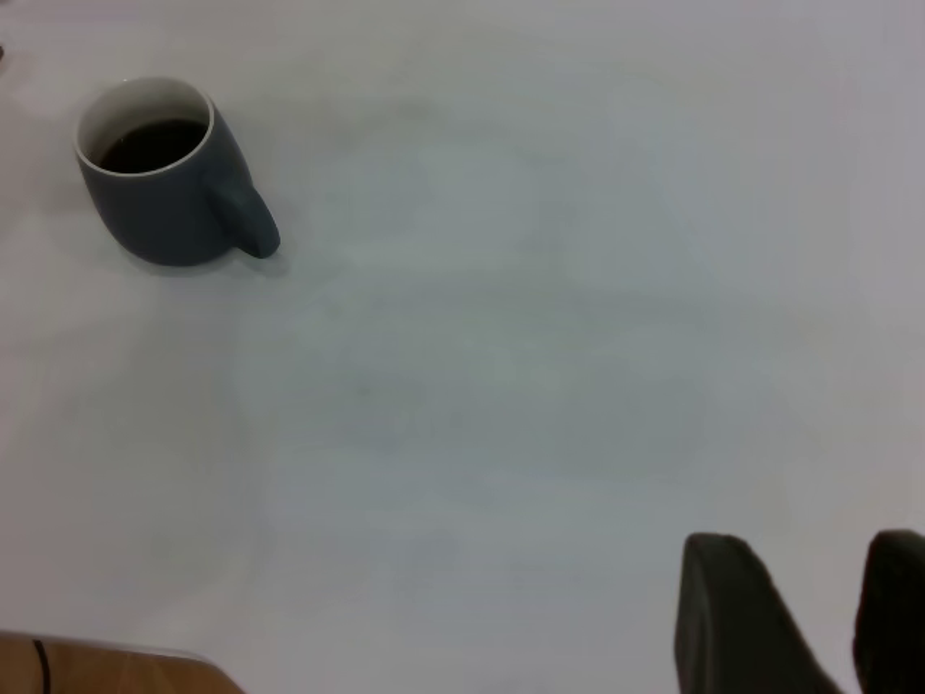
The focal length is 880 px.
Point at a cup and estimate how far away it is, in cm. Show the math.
Location: (168, 180)
Opposite edges: (100, 214), (239, 149)
Span in the image = √((239 − 100)² + (214 − 149)²) = 153 px
Physical span ≈ 9.2 cm
Distance from the camera = focal length × physical span ÷ span in the image = 880 × 9.2 ÷ 153 = 52.9 cm
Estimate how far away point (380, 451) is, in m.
0.509
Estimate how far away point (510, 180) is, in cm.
60.3
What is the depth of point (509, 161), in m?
0.611
